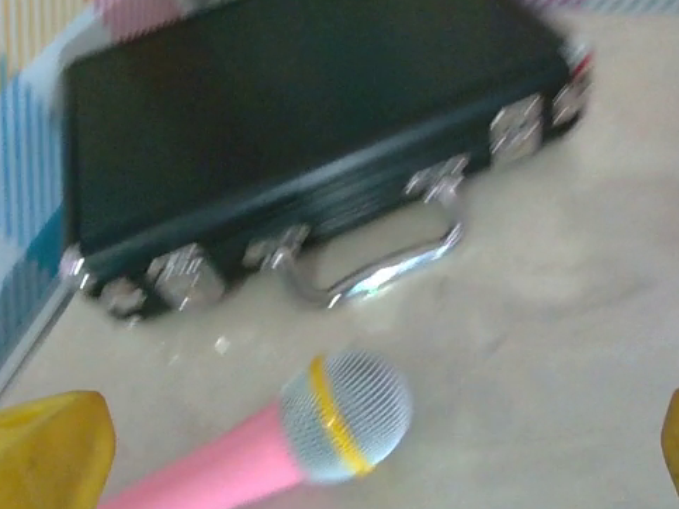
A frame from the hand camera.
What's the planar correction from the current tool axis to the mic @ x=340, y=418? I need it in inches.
It's 0.6 inches left and 3.7 inches down in the gripper's frame.
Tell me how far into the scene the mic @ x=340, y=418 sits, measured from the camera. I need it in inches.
Somewhere near 8.4 inches.
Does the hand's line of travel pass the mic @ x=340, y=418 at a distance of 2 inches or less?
No.
